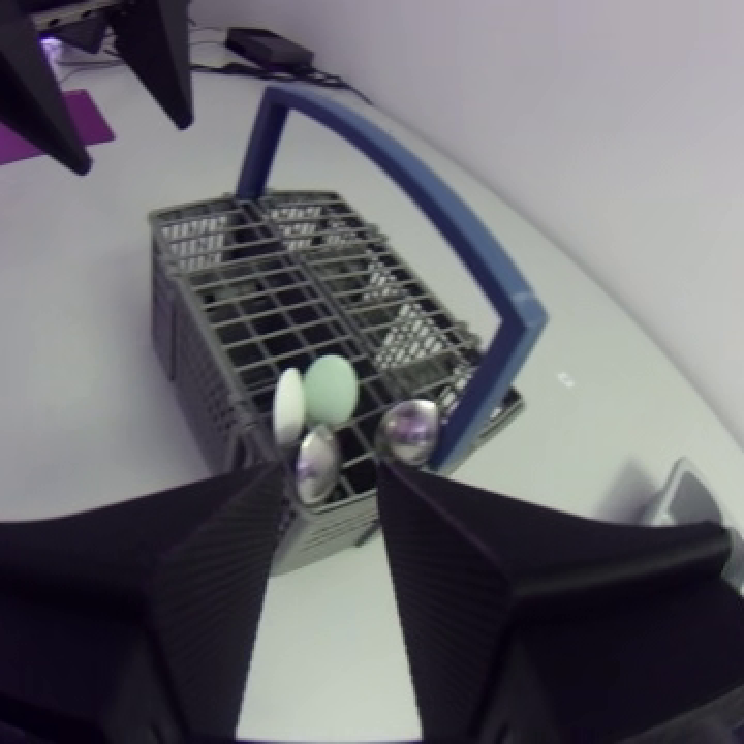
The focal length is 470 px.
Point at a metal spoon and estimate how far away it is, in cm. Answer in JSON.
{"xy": [412, 420], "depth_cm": 20.8}
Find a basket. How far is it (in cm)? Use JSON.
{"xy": [288, 288], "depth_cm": 26.0}
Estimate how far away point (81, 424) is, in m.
0.293
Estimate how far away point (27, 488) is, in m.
0.249
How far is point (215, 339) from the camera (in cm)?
22.7
